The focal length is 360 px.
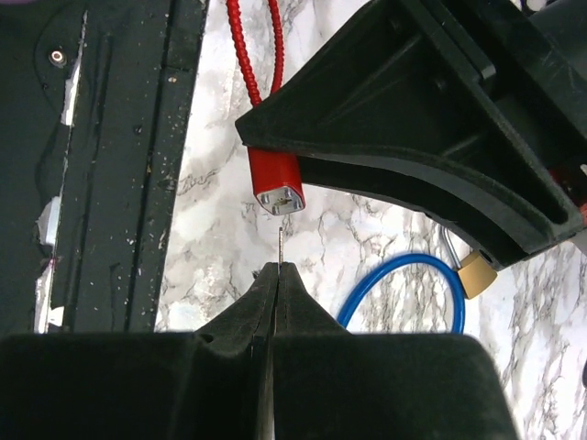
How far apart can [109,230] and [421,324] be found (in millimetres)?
365

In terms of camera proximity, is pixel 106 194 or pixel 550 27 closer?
pixel 550 27

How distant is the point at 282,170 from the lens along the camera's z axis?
0.150 meters

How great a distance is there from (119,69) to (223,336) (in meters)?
0.301

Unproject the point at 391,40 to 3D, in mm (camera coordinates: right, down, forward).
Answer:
(36, -68, 134)

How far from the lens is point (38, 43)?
0.892 ft

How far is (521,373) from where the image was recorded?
0.531 metres

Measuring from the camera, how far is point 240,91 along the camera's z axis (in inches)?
13.30

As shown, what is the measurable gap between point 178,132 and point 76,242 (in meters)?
0.127

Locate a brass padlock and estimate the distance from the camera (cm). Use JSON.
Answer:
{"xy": [477, 273], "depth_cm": 45.5}

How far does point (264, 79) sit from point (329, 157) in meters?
0.241

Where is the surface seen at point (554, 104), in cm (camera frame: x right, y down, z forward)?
(7.4, -3.4, 10.2)

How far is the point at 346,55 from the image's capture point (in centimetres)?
13.9

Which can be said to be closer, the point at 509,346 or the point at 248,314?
the point at 248,314

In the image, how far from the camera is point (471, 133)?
4.46 inches

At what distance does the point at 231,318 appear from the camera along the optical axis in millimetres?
87

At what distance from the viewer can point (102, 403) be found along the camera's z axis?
3.0cm

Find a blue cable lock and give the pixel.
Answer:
[417, 258]

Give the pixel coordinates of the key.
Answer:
(281, 247)
